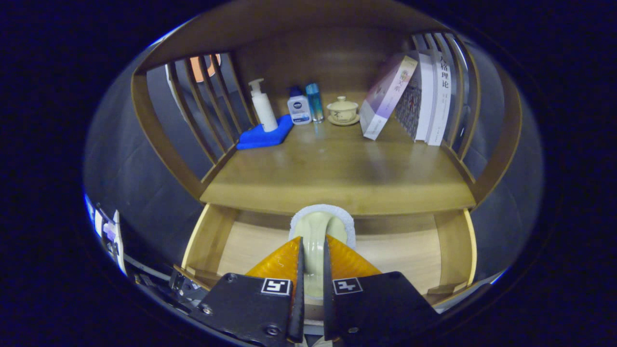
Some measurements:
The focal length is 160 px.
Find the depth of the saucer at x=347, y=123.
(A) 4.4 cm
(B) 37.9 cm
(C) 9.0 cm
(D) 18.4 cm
B
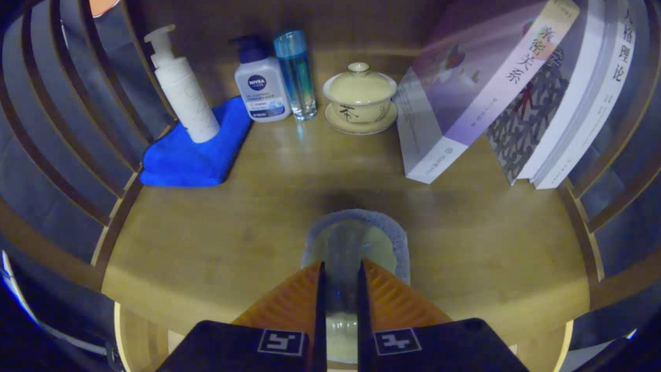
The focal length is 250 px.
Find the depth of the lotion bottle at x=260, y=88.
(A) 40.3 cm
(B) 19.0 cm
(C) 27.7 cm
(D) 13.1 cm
C
